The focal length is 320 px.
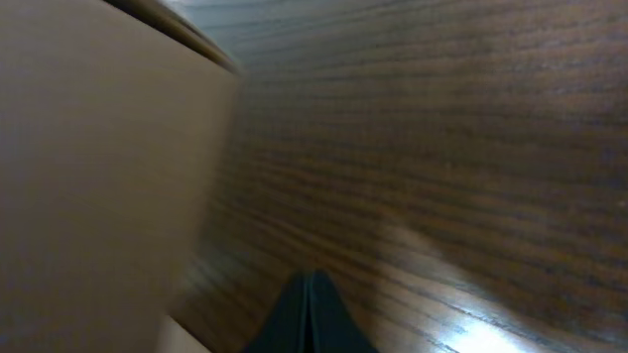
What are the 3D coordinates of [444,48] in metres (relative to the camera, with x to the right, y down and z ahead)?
(0.044, -0.043, 0.108)

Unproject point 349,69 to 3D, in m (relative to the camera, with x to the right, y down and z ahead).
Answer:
(0.015, -0.044, 0.134)

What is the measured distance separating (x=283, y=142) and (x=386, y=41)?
0.214ft

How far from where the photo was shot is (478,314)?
9.8cm

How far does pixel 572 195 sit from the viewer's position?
85 millimetres

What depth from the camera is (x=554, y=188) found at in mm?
88

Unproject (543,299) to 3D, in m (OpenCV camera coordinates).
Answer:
(0.063, 0.034, 0.088)

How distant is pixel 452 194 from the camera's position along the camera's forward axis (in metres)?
0.10

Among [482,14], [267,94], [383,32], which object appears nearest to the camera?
[482,14]

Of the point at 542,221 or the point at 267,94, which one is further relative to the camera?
the point at 267,94

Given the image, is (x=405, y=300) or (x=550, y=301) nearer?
(x=550, y=301)

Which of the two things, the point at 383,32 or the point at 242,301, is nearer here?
the point at 383,32

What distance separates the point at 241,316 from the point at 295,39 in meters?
0.15

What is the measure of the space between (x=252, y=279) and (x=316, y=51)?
4.66 inches

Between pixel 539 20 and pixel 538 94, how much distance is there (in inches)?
0.84

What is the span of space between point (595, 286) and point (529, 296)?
15 millimetres

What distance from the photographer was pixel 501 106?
0.10m

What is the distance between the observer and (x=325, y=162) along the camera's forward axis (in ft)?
0.46

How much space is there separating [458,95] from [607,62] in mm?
36

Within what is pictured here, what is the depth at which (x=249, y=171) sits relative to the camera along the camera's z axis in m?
0.17

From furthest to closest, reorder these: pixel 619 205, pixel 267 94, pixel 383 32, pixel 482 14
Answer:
pixel 267 94
pixel 383 32
pixel 482 14
pixel 619 205

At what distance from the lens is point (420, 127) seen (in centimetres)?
11.3

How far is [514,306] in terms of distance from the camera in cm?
9.3
